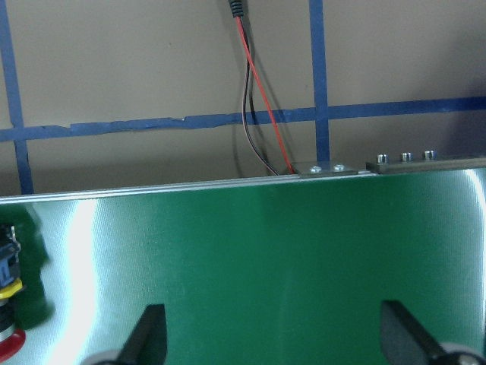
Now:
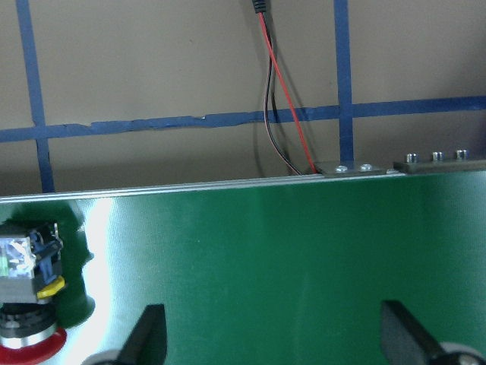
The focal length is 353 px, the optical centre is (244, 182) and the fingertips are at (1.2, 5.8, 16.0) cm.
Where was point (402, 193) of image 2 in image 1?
[375, 192]
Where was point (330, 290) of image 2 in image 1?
[311, 287]
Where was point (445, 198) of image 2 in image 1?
[415, 197]
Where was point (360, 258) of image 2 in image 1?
[338, 255]
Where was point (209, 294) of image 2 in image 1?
[192, 294]
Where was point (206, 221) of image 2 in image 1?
[187, 221]
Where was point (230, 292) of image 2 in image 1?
[213, 292]
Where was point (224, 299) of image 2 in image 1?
[207, 299]
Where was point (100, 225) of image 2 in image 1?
[81, 226]
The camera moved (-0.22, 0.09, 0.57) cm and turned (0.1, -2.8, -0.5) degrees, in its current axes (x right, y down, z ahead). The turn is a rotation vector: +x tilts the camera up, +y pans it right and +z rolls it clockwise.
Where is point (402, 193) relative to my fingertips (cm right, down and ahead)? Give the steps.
In image 1: (375, 192)
Lens distortion: small
Corrected for the turn = (375, 192) rotated by (-0.1, 2.8, 0.5) degrees = (395, 194)
Parallax in x = 395 - 402 = -7 px, too small to triangulate
Depth ≈ 20.1 cm
Right of the camera = (x - centre x) × depth / focal length = (402 - 244) × 20.1 / 353 = 9.0 cm
Down from the camera = (y - centre y) × depth / focal length = (193 - 182) × 20.1 / 353 = 0.6 cm
Offset = (right, down, depth) - fingertips = (9.0, 0.6, 20.1) - (1.2, 5.8, 16.0) = (7.8, -5.2, 4.1) cm
Would closing now pinch that exact spot? no
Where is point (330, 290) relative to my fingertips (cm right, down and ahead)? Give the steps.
In image 1: (311, 287)
Lens distortion: small
Corrected for the turn = (311, 287) rotated by (-0.1, 2.8, 0.5) degrees = (328, 289)
Parallax in x = 328 - 330 = -2 px, too small to triangulate
Depth ≈ 21.2 cm
Right of the camera = (x - centre x) × depth / focal length = (330 - 244) × 21.2 / 353 = 5.2 cm
Down from the camera = (y - centre y) × depth / focal length = (290 - 182) × 21.2 / 353 = 6.5 cm
Offset = (right, down, depth) - fingertips = (5.2, 6.5, 21.2) - (1.2, 5.8, 16.0) = (4.0, 0.7, 5.2) cm
Would closing now pinch that exact spot? no
